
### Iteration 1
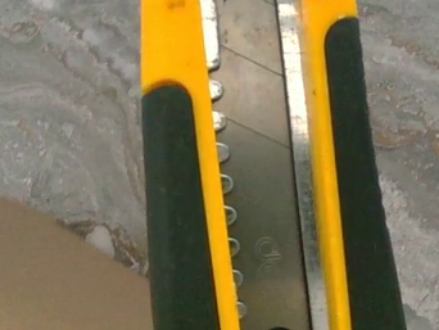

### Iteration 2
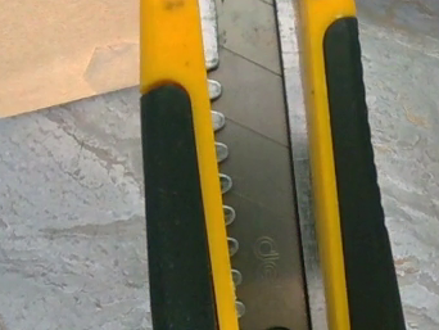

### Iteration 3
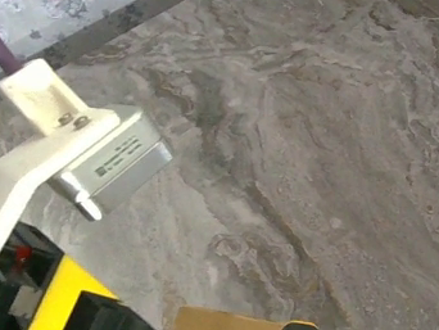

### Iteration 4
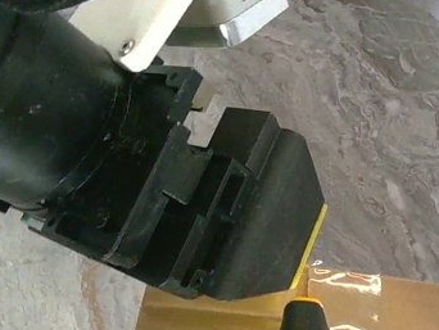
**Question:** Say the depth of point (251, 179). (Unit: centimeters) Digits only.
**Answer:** 16.0

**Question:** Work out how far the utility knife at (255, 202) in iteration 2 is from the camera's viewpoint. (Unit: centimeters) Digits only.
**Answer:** 7.7

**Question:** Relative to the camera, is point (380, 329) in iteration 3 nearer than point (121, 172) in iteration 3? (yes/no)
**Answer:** no

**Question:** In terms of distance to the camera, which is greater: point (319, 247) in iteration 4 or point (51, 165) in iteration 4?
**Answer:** point (319, 247) in iteration 4

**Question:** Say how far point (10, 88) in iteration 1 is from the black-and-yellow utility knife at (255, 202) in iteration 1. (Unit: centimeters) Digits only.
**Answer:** 30.9

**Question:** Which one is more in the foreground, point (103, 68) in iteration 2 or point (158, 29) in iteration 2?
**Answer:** point (158, 29) in iteration 2

